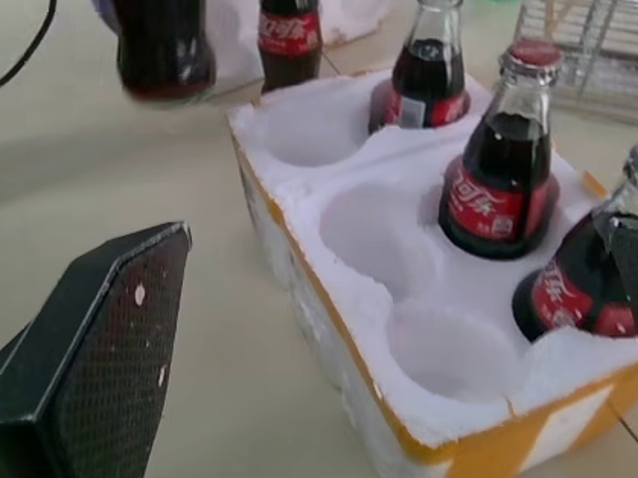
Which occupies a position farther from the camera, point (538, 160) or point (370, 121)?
point (370, 121)

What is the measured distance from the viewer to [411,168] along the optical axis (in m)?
0.362

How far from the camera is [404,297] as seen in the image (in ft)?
1.061

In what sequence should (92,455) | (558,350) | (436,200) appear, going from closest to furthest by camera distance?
(92,455) → (558,350) → (436,200)

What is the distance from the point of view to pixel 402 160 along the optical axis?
0.365 m

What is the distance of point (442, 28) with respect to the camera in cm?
35.7

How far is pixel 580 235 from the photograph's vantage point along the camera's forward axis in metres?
0.276

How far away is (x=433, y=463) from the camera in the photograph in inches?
9.93

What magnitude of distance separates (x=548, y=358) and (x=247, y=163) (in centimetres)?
20.1

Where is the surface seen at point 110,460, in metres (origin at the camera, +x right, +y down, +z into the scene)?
(-0.024, 0.025, 0.069)

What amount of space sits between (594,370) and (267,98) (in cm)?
25.1

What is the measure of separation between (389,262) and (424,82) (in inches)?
4.66

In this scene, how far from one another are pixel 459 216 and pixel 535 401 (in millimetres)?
112

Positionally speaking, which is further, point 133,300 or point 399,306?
point 399,306

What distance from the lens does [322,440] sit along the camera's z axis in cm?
34.8

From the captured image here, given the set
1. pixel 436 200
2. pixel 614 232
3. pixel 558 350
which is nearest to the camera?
pixel 614 232

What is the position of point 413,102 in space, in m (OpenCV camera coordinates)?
(0.060, -0.086, 0.377)

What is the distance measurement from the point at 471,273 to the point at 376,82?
0.490ft

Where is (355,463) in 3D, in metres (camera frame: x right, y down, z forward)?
(0.020, 0.124, 0.339)

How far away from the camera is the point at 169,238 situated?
0.301 feet

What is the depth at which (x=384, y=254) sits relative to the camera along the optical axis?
339 mm

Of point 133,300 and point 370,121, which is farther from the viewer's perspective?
point 370,121
